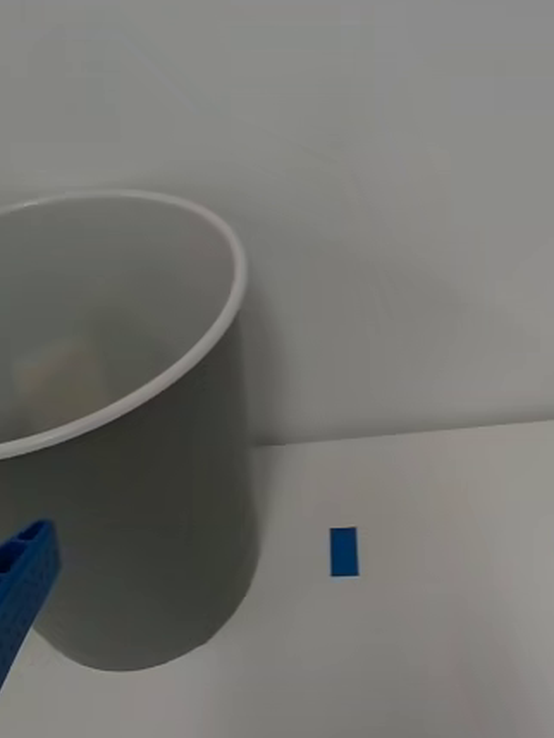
### distance from camera to the point at [224, 300], in m? Digits only.
0.347

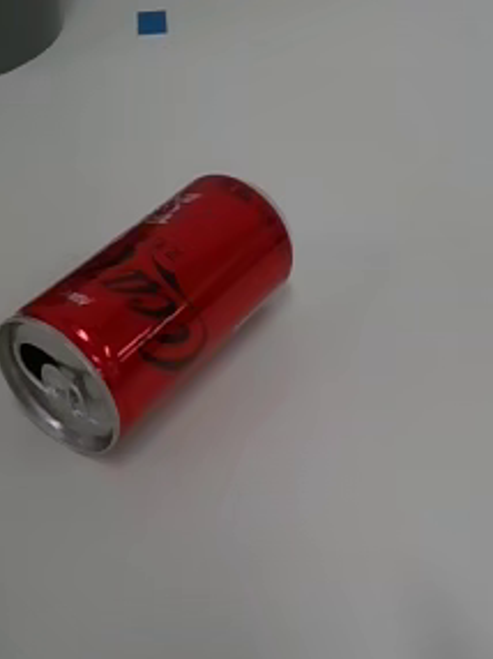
### distance from camera to the point at [44, 455], in m? Digits only.
0.298

